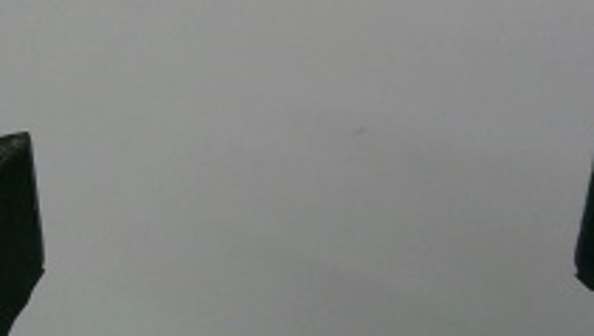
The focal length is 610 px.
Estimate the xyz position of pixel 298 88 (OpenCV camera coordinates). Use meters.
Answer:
(0.000, -0.036, 0.270)

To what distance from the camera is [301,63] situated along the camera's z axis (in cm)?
28.1

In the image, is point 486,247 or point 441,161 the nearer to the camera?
point 486,247

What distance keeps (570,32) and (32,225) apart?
0.882 ft

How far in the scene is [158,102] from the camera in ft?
0.880

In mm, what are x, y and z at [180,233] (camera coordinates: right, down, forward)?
(-43, 24, 225)

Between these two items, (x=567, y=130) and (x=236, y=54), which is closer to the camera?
(x=567, y=130)

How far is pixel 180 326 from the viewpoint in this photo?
203 mm

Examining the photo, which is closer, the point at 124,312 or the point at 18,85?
the point at 124,312

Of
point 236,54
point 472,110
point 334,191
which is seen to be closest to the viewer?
point 334,191

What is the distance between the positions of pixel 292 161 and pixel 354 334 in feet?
0.243

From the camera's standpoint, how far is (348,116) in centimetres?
25.9

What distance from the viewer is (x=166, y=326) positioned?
20.3 cm

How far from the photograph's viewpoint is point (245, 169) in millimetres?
243

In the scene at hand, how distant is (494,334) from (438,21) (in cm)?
15.7

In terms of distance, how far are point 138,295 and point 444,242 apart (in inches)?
4.24

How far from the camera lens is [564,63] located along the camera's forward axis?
0.274 meters

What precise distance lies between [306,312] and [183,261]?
0.047 m

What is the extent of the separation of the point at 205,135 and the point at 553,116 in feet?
0.469

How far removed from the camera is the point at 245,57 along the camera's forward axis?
0.285m

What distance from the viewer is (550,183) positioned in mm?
234

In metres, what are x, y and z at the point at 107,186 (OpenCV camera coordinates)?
(-0.076, 0.007, 0.239)

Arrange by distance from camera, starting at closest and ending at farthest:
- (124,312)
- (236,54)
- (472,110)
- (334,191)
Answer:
(124,312), (334,191), (472,110), (236,54)
